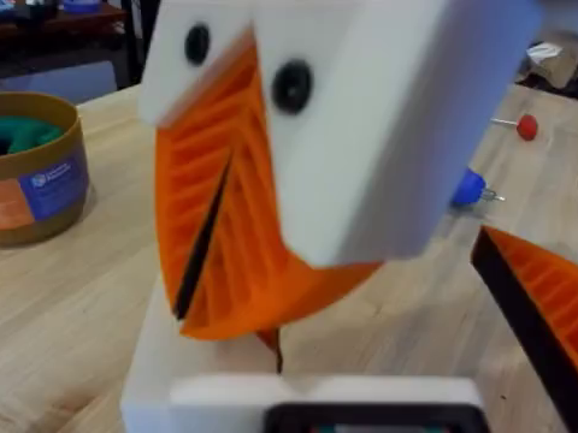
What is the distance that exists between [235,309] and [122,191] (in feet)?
1.304

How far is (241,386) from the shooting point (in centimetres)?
8.2

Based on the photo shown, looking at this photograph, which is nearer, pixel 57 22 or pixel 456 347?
pixel 456 347

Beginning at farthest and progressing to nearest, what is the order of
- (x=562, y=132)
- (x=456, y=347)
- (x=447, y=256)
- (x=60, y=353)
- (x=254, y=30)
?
(x=562, y=132) → (x=447, y=256) → (x=456, y=347) → (x=60, y=353) → (x=254, y=30)

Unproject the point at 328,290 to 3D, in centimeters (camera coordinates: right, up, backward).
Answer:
(0.9, -1.8, -10.6)

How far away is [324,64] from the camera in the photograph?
0.088 metres

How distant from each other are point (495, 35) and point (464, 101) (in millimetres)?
13

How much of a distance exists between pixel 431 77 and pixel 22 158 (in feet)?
1.169

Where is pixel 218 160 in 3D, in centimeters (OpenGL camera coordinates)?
(-2.2, 1.7, -13.5)

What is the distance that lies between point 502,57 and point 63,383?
1.056ft

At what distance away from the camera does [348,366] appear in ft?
1.084

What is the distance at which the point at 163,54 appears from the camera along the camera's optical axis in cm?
13.9

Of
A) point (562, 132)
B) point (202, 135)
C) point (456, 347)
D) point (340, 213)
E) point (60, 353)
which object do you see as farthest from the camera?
point (562, 132)

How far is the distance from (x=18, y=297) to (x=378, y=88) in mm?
370

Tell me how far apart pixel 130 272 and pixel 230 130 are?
29.3 centimetres

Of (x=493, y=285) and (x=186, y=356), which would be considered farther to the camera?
(x=493, y=285)

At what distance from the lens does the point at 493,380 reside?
0.332 meters

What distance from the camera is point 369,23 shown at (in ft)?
0.266

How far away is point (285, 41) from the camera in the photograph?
0.096 metres

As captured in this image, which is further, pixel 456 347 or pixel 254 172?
pixel 456 347

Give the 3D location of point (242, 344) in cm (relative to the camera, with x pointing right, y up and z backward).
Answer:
(-1.3, -3.7, -12.5)

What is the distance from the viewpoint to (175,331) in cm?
12.4

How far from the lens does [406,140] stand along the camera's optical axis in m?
0.082
